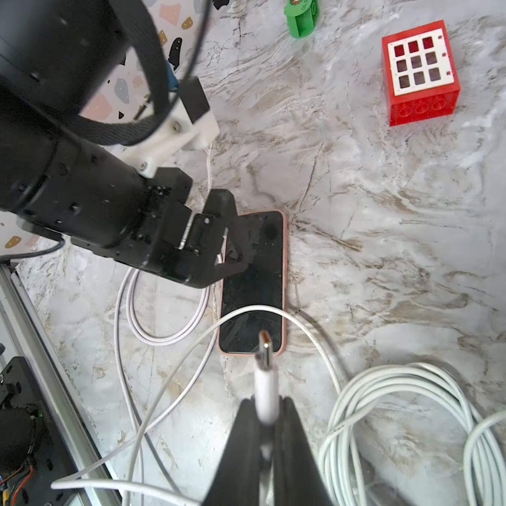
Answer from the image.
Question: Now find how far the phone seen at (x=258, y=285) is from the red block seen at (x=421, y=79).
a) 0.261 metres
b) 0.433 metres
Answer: a) 0.261 metres

